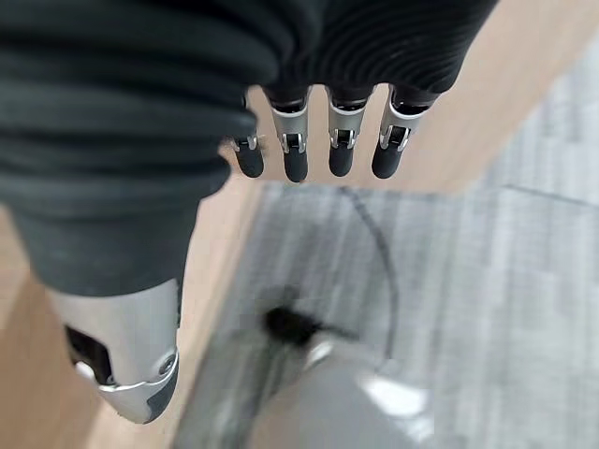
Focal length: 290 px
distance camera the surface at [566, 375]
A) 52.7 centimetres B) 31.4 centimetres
A

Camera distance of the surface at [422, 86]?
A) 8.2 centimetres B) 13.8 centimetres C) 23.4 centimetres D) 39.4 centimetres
A

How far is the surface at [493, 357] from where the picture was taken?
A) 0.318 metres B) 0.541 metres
B

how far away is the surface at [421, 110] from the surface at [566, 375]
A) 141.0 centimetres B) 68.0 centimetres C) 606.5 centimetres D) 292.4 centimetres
B

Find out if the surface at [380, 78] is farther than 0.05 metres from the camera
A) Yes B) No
A

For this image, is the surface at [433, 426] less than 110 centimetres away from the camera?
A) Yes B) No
A

